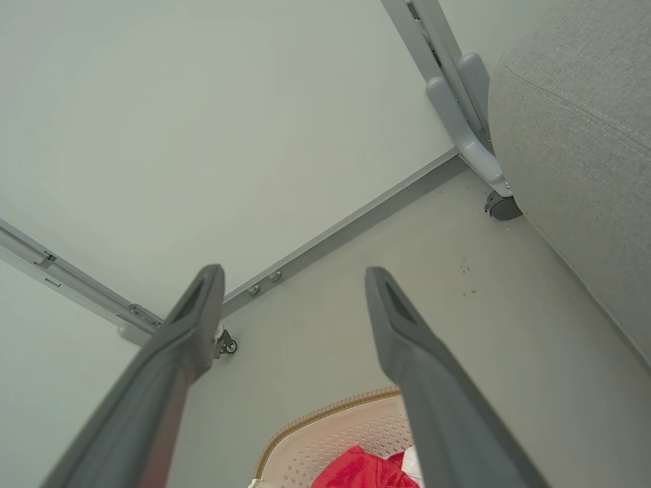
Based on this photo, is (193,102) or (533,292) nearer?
(533,292)

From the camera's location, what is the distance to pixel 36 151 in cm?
67.1

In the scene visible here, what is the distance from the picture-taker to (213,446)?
758 millimetres

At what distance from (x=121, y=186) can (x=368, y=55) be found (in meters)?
0.585

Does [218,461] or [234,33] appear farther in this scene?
[218,461]

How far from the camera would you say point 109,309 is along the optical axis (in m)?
0.864

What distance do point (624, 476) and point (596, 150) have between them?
1.143ft

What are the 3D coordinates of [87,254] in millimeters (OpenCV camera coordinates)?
(-615, 28, 840)

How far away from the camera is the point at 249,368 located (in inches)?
33.31

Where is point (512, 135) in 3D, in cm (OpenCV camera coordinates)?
(20.0, -11.7, 40.4)

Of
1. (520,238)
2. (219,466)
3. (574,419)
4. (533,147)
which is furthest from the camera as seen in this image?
(219,466)

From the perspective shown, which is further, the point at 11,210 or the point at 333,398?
the point at 11,210

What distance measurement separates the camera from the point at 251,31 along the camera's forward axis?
605 mm

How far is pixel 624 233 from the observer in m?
0.272

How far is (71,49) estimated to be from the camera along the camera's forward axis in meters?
0.577

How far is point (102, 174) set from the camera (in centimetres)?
72.1

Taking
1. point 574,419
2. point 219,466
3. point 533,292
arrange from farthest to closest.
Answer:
1. point 219,466
2. point 533,292
3. point 574,419

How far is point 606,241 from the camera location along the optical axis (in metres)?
0.300

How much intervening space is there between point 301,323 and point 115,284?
1.745 feet

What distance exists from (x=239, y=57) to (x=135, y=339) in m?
0.717

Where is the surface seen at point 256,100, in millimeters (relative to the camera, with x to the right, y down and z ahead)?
(-135, -279, 675)

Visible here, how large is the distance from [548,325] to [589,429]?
0.139m

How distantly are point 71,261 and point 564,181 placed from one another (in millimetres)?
1022
